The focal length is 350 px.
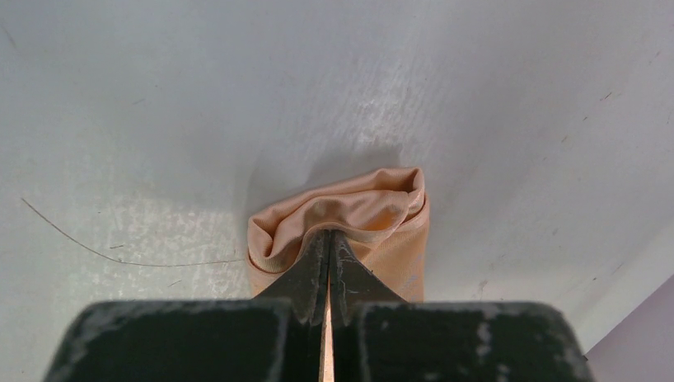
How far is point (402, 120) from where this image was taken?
0.141 metres

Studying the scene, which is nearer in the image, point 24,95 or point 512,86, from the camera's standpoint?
point 24,95

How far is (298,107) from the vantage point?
0.118 m

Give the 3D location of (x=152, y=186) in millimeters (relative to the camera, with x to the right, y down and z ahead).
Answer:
(-58, -1, 111)

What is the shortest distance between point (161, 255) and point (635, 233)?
456 millimetres

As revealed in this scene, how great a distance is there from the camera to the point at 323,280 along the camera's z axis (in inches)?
3.62

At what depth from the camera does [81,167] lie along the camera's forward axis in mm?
99

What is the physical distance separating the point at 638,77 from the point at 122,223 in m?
0.266

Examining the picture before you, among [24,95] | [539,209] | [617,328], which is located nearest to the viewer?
[24,95]

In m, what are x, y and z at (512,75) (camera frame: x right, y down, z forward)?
(0.076, -0.050, 0.154)

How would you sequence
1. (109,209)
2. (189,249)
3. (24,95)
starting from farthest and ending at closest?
(189,249)
(109,209)
(24,95)

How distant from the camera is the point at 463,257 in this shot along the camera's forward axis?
233 millimetres

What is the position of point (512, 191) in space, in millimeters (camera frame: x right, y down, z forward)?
(104, 0, 211)

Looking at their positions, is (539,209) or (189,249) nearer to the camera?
(189,249)

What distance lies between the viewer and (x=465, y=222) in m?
0.207

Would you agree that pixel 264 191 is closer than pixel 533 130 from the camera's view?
Yes

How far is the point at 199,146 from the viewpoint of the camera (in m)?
0.110

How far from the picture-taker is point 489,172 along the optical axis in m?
0.189

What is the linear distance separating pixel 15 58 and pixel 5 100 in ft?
0.036

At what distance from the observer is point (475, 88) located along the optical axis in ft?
0.488

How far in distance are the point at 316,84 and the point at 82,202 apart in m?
0.080

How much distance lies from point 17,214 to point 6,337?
0.053 meters
